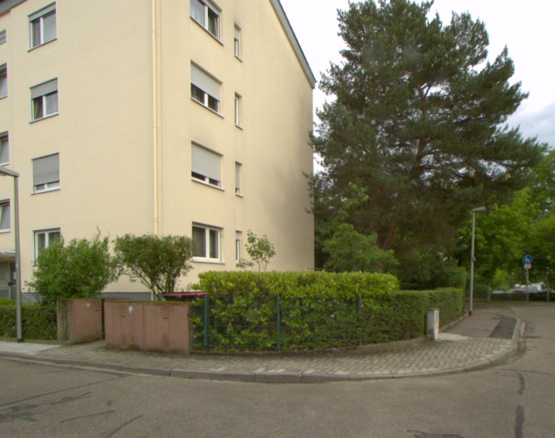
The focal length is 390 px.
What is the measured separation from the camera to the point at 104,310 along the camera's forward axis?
29.6 feet

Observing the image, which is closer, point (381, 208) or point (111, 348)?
point (111, 348)

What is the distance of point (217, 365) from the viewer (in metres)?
7.37

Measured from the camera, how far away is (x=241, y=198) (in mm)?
16196

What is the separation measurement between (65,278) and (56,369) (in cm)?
295

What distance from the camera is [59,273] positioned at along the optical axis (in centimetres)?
1053

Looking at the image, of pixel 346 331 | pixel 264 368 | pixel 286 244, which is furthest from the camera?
pixel 286 244

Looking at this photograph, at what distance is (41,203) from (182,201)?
6.27 metres

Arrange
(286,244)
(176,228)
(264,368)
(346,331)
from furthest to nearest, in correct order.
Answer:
(286,244) → (176,228) → (346,331) → (264,368)

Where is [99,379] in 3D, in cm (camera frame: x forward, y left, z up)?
(720, 332, -301)

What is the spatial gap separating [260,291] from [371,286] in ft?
8.07

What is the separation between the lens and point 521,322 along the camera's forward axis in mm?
15307

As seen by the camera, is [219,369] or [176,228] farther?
[176,228]

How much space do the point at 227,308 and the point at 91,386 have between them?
3.23m

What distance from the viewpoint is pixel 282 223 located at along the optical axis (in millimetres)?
19069

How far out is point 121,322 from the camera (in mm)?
8684

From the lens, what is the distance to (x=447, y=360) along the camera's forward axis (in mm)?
7390

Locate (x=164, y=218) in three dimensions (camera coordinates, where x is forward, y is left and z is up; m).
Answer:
(12.69, 3.45, -0.08)

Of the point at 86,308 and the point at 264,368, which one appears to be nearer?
the point at 264,368

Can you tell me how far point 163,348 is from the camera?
7.97m

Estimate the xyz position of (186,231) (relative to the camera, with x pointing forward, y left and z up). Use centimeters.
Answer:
(1343, 295, -51)

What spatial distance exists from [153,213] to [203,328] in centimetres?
586

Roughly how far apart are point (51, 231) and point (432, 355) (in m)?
14.2
